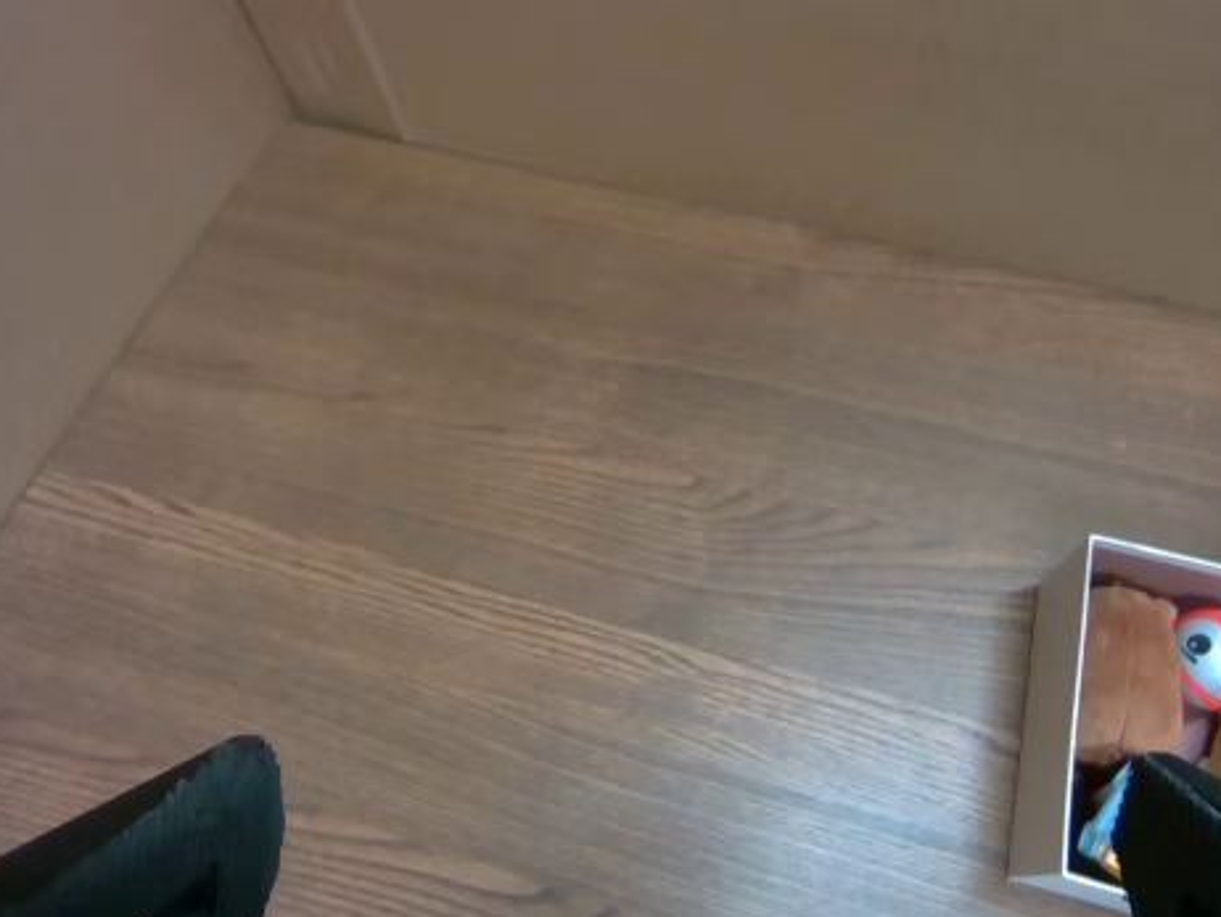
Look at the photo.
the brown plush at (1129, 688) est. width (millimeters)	54
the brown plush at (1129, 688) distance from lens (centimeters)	47.5
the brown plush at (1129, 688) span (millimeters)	91
